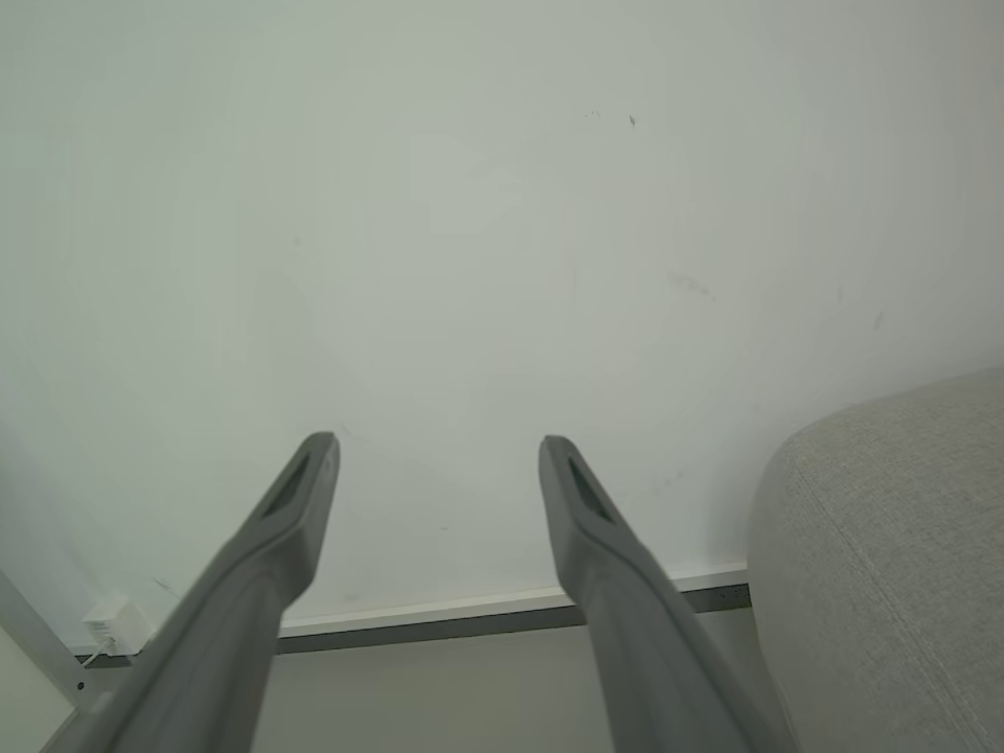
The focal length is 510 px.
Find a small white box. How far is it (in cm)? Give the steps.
Location: (115, 626)
Edges: (98, 642), (140, 611)
Size in pixels = √((140 − 98)² + (642 − 611)²) = 52 px
Real size ≈ 9.4 cm
Distance from the camera = focal length × real size / size in pixels = 510 × 9.4 / 52 = 92.2 cm
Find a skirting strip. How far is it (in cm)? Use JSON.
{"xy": [449, 611], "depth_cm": 77.7}
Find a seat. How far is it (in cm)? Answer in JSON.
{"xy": [950, 543], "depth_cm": 26.4}
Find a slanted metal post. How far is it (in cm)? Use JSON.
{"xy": [25, 626], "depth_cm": 78.6}
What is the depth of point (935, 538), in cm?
27.2
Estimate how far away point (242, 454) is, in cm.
72.9
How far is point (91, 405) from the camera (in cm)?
74.5
